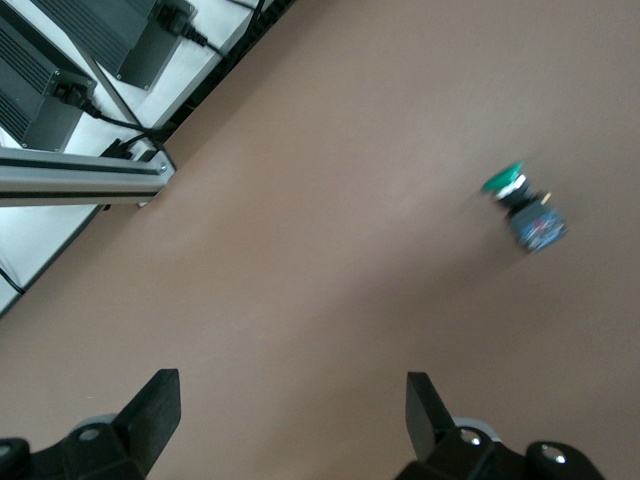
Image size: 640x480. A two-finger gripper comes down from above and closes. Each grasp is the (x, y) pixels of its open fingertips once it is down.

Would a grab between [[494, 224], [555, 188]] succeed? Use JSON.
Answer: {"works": true}

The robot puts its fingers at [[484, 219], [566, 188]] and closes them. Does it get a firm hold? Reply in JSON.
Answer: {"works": true}

